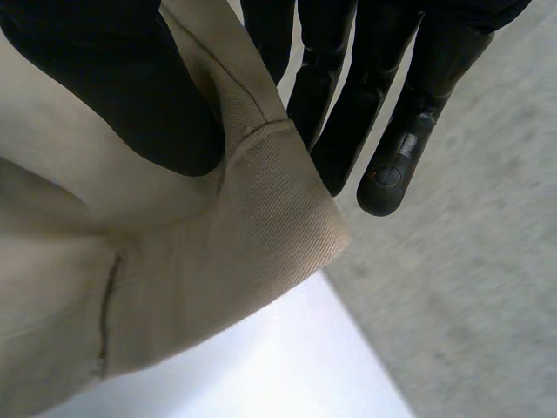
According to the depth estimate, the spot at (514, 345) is 57 centimeters from the camera.
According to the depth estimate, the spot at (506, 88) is 58 centimeters from the camera.
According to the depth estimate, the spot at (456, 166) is 61 centimeters from the camera.
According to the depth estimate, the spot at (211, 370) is 36 centimeters from the camera.
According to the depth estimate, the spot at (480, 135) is 59 centimeters from the camera.
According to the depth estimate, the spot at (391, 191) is 11 centimeters from the camera.
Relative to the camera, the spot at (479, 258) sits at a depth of 59 centimeters.
